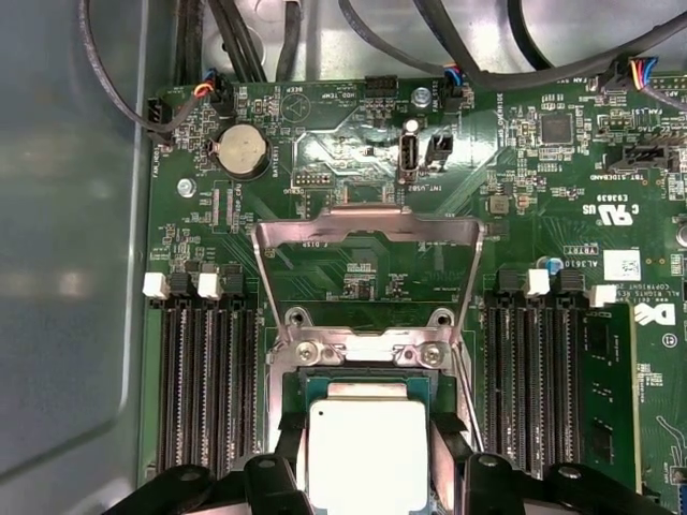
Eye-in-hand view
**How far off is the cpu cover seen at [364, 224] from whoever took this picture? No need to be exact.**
0.16m

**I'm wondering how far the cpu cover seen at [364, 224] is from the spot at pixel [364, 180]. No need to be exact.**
0.02m

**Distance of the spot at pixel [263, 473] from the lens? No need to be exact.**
0.10m

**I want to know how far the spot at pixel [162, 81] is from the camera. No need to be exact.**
0.18m

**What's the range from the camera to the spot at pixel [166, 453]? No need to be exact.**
0.16m

